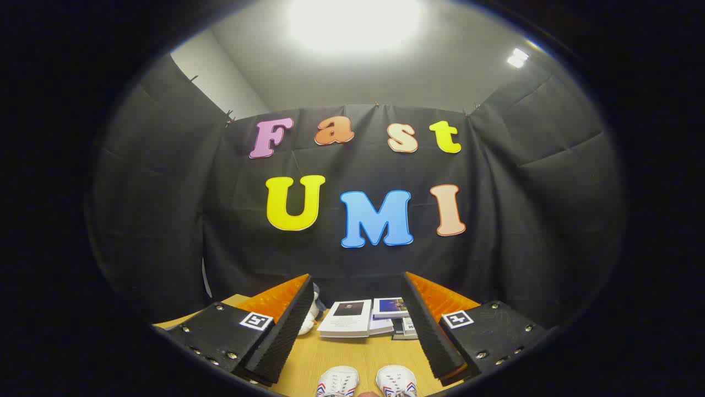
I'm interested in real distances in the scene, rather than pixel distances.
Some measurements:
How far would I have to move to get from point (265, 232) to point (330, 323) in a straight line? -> approximately 63.9 cm
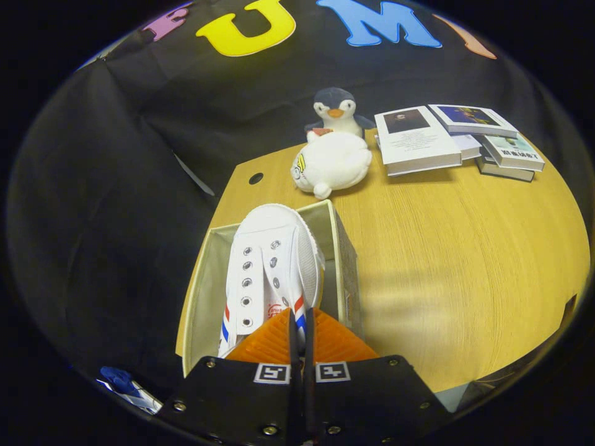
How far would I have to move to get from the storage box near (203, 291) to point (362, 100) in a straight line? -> approximately 76.0 cm
